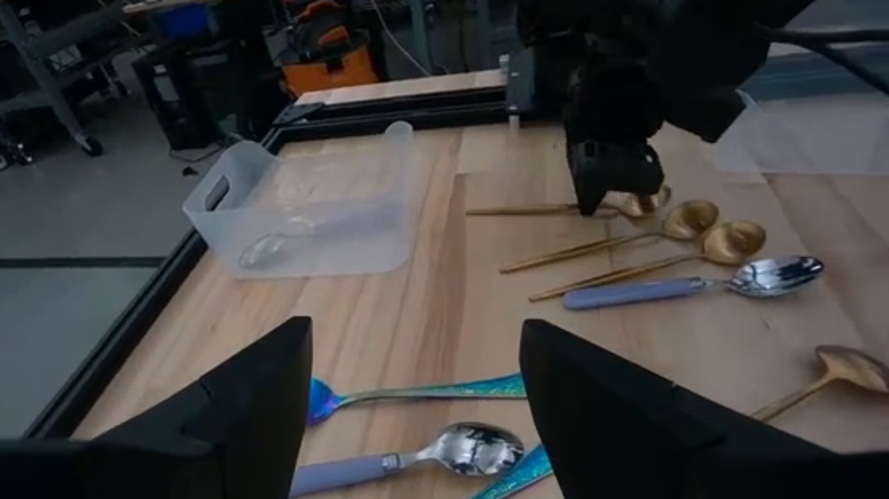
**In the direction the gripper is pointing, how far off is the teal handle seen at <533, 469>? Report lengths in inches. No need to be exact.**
5 inches.

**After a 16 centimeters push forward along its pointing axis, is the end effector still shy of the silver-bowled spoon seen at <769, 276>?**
Yes.

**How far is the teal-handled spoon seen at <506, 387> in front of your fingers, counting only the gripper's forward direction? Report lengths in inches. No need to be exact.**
8 inches.

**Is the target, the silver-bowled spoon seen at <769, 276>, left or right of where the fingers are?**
Right.

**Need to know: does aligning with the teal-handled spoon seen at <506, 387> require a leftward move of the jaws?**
No.

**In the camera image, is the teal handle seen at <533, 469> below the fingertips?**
Yes.

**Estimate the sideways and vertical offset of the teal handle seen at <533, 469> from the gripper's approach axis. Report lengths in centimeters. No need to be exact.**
8 centimeters right / 16 centimeters down.

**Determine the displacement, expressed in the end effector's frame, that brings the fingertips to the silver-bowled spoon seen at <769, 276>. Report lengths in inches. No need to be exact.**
10 inches right / 3 inches down / 9 inches forward.

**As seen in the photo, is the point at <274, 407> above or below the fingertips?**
Below.

